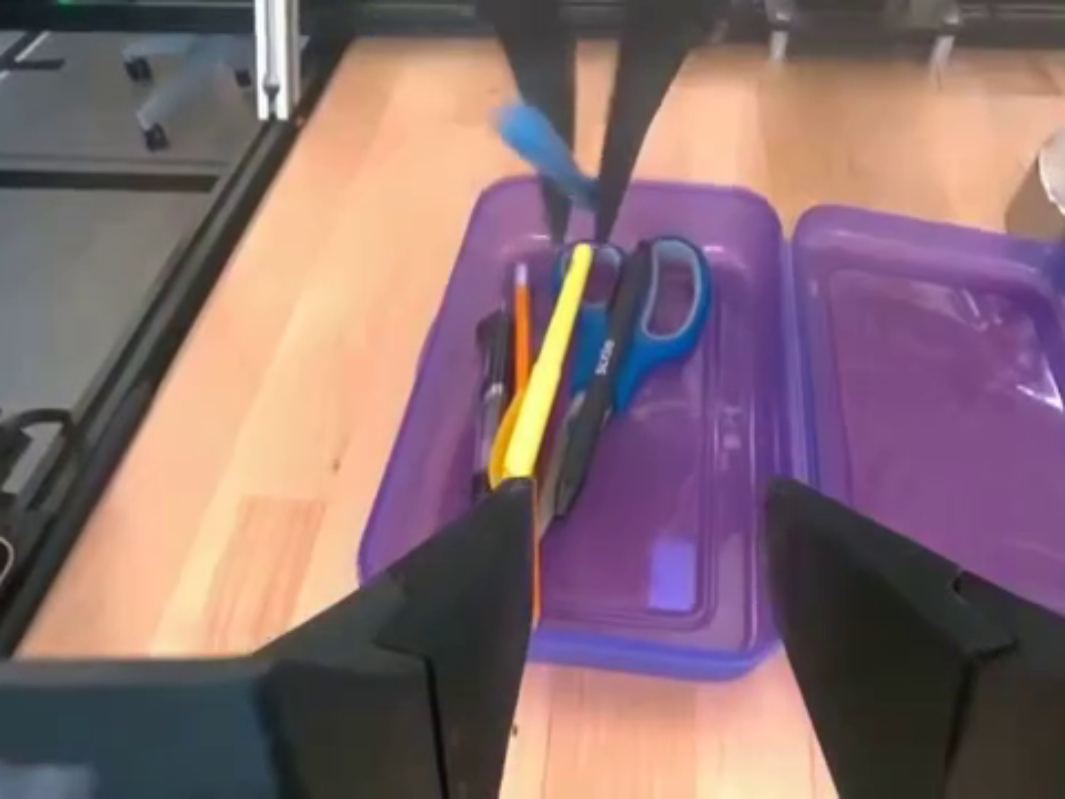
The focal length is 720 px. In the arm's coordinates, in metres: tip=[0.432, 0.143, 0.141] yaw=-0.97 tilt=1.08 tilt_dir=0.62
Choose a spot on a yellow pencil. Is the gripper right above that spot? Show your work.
Yellow pencil: pixel (549, 367)
Going straight down, the gripper lands at: (646, 772)
Error right in the picture ≈ -0.033 m
Error up in the picture ≈ 0.143 m
Picture right, in the arm's axes = (cos(yaw), sin(yaw)) = (cos(-0.97), sin(-0.97)) = (0.565, -0.825)
Picture up, in the arm's axes = (-sin(yaw), cos(yaw)) = (0.825, 0.565)
Move = error right × picture right + error up × picture up = -0.033 × (0.565, -0.825) + 0.143 × (0.825, 0.565) = (0.099, 0.108) m
Goal = tip + move = (0.432, 0.143) + (0.099, 0.108) = (0.531, 0.251) m
Distance to move = √(0.099² + 0.108²) = 0.147 m
Lined up (within 0.02 m)? 0.147 ≥ 0.02, so no
